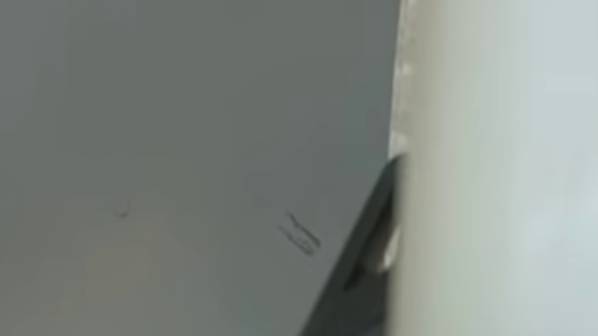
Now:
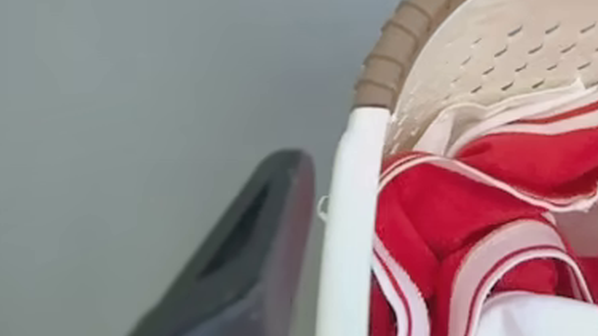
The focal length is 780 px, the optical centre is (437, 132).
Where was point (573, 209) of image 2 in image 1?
out of view
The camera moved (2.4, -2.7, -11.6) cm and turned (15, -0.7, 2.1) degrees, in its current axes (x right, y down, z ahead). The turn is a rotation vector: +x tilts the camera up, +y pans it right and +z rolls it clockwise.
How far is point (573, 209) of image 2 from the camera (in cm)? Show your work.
Same point in image 1: out of view, so can't triangulate
Depth by eye ~ 25.8 cm
